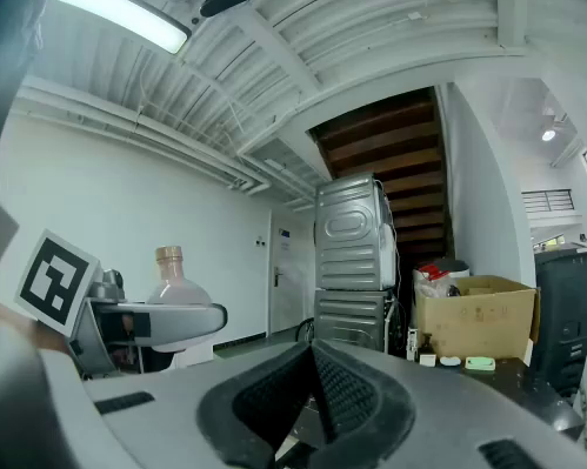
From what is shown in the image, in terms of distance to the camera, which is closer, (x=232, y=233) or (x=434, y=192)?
(x=434, y=192)

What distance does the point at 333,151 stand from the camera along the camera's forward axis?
189.3cm

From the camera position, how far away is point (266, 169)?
2.201 m

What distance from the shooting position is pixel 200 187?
216.5 centimetres

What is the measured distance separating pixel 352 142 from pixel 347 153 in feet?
0.437

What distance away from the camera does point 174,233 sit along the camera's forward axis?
6.064 ft

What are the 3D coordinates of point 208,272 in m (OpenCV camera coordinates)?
(-1.045, 0.446, 2.067)

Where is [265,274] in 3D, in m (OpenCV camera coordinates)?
(-0.446, 0.619, 2.720)

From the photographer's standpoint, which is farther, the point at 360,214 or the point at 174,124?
the point at 174,124

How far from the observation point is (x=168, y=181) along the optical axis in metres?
1.869

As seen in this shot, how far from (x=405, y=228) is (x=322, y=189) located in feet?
4.909

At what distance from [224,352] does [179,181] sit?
2142 millimetres

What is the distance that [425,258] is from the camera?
217.8 centimetres

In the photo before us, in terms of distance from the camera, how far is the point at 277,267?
2.918 metres

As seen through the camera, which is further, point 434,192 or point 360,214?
point 434,192

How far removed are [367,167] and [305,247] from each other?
6.808 ft

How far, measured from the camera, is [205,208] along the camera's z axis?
217.1 centimetres

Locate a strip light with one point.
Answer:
(119,12)
